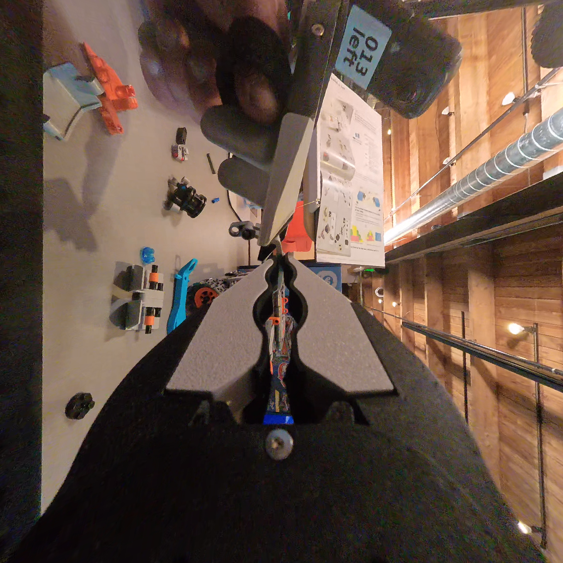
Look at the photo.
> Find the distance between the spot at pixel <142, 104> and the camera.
about 223mm
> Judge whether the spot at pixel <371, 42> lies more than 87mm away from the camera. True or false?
true
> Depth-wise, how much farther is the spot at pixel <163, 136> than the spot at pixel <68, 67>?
about 114mm
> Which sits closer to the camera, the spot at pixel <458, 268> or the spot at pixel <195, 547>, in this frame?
the spot at pixel <195, 547>
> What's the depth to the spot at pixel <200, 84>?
about 145mm
